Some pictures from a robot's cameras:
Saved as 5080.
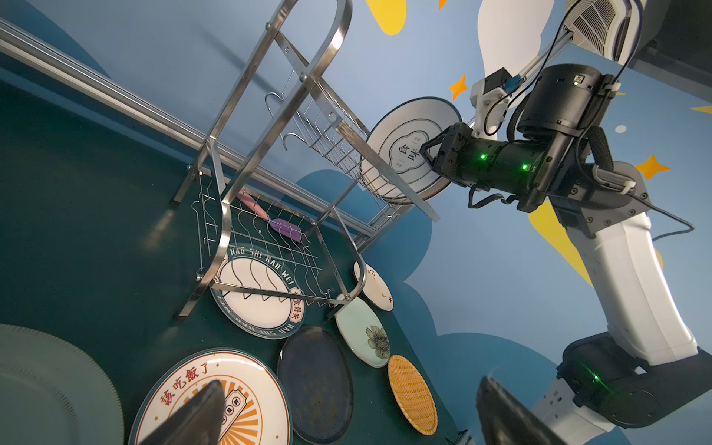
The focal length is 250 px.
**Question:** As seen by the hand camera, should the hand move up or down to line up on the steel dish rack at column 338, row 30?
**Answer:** Up.

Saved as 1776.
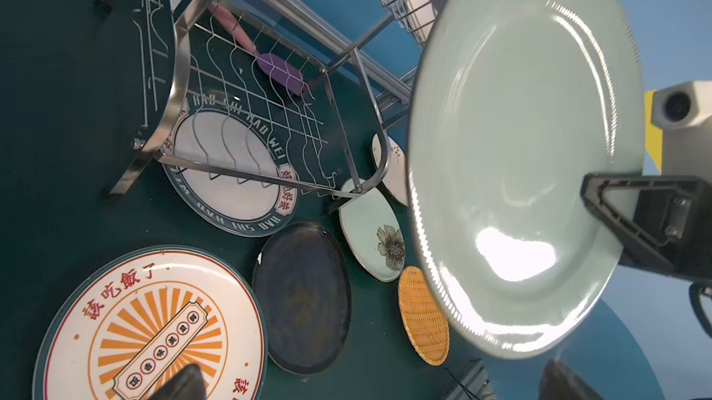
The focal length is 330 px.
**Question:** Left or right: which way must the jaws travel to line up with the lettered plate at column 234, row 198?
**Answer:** Left.

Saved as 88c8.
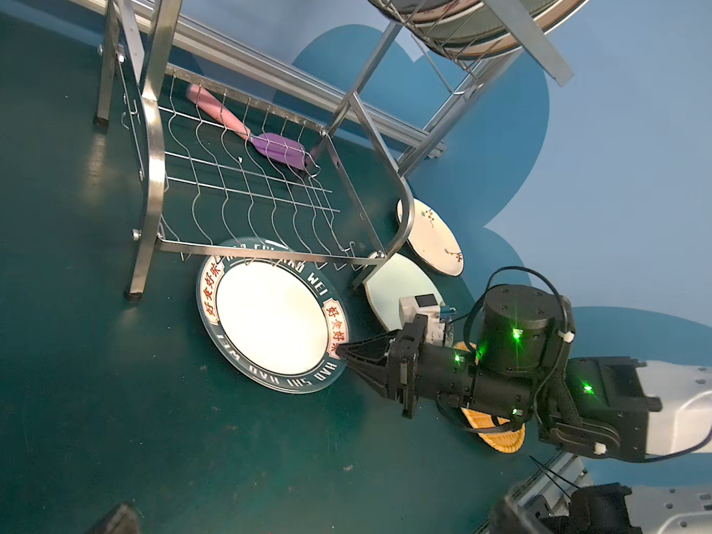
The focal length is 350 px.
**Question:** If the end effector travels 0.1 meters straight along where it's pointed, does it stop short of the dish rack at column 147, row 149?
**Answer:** Yep.

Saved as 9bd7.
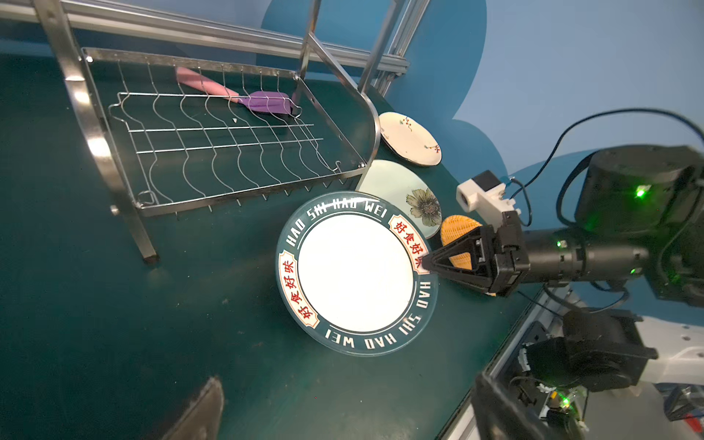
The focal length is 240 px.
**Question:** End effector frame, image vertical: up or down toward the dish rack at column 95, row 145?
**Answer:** Up.

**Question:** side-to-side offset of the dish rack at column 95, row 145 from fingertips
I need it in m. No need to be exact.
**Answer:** Left 0.18 meters.

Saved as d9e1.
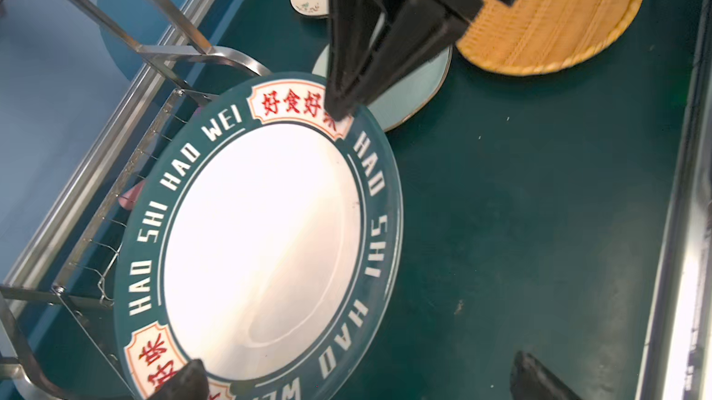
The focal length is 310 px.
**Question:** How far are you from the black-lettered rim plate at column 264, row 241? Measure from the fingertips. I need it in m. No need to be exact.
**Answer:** 0.11 meters.

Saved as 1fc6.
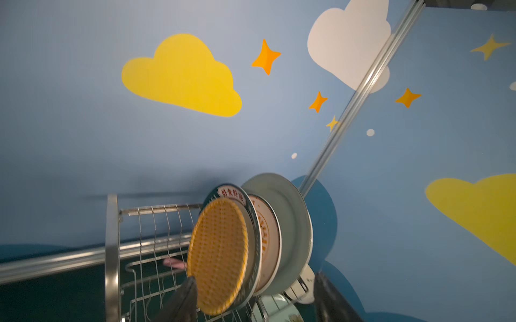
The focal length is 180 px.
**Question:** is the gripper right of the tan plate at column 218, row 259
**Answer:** Yep.

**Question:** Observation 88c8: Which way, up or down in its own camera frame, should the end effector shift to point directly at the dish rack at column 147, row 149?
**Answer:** Up.

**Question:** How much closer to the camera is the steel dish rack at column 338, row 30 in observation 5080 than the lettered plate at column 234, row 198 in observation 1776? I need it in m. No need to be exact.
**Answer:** 0.17 meters.

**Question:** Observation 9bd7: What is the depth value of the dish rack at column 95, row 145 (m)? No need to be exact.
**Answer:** 0.18 meters.

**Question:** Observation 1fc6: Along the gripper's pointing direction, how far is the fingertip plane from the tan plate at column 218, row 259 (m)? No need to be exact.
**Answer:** 0.15 meters.

